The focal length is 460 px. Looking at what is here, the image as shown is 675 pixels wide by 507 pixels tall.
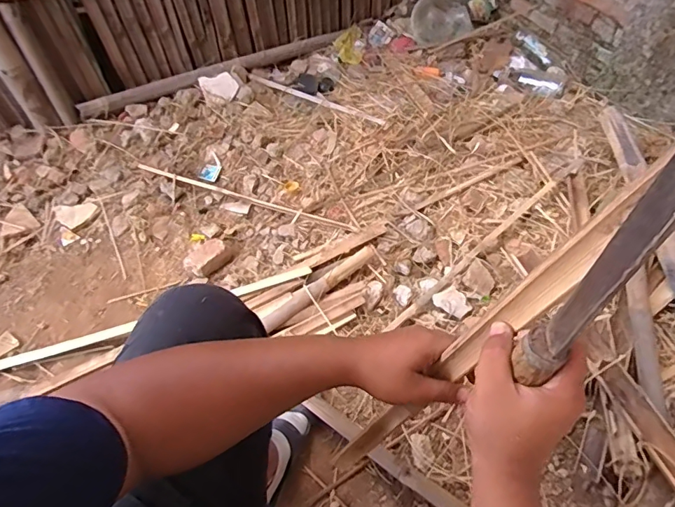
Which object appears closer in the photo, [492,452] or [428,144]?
[492,452]

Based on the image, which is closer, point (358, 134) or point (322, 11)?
point (358, 134)

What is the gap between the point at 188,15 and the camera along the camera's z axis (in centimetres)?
145.4

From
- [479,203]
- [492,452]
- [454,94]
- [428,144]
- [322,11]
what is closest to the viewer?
[492,452]

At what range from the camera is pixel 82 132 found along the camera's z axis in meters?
1.433

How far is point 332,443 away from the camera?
893 mm

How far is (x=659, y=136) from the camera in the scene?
1291 mm

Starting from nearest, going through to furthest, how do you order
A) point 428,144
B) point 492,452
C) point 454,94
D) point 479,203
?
point 492,452, point 479,203, point 428,144, point 454,94

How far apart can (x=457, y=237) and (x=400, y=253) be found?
0.475 feet

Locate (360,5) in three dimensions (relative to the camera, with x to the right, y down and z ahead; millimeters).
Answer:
(85, -928, 1737)

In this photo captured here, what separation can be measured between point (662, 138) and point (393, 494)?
1.173 m

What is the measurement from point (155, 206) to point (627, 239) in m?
1.225

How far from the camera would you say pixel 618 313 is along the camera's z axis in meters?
0.948

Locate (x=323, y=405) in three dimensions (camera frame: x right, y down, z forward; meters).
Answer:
(-0.029, 0.304, 0.932)

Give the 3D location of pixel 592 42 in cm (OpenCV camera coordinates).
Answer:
(78.6, -65.2, 143.5)

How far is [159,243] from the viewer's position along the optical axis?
122.8 cm

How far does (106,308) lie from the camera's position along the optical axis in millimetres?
1128

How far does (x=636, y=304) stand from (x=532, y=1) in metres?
1.179

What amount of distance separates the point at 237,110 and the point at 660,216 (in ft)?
4.567

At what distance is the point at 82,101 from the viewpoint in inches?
57.16

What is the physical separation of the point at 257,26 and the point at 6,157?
887 millimetres

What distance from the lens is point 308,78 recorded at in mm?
1618
